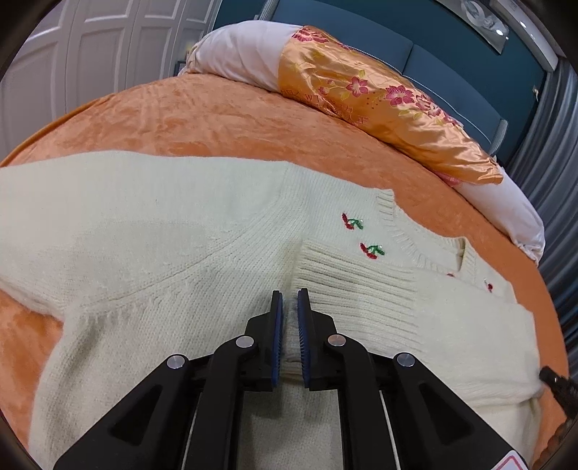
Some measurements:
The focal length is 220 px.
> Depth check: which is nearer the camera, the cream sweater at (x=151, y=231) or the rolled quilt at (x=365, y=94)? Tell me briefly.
The cream sweater, I think.
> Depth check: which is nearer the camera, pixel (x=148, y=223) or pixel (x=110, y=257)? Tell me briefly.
Pixel (x=110, y=257), I think.
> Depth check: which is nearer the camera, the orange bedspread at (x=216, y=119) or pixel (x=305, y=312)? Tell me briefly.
Pixel (x=305, y=312), I think.
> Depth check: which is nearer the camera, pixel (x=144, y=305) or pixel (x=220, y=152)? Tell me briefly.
Pixel (x=144, y=305), I think.
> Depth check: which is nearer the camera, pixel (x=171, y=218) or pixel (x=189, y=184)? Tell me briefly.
Pixel (x=171, y=218), I think.
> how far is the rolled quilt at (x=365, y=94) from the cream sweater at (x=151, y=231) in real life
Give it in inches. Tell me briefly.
About 23.2 inches, straight-line.
